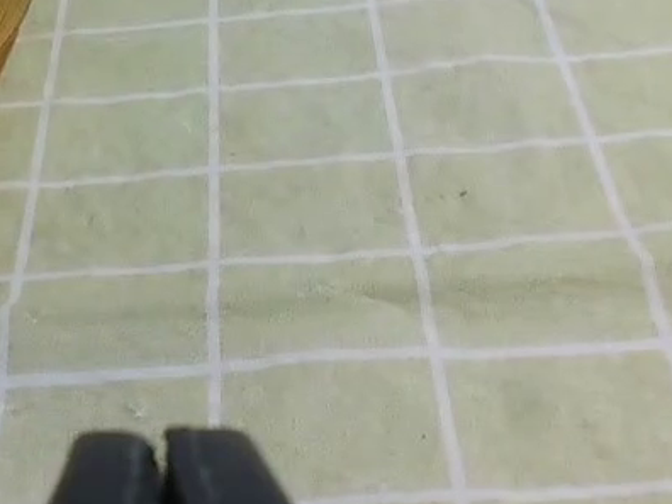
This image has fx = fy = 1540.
### Depth reading at the spot at pixel <143, 129>?
1: 9 in
2: 16 in
2

### The spot at pixel <117, 270> — depth?
1: 15 in
2: 7 in
3: 29 in
4: 4 in
1

### What's the 3D distance the spot at pixel <367, 92> to the spot at pixel <503, 299>?
1: 8 in
2: 6 in
3: 4 in
3

### If you stretched a string from the spot at pixel <589, 12> straight to the spot at pixel <117, 270>, how long would it be?
1: 11 in
2: 7 in
3: 4 in
4: 18 in
2

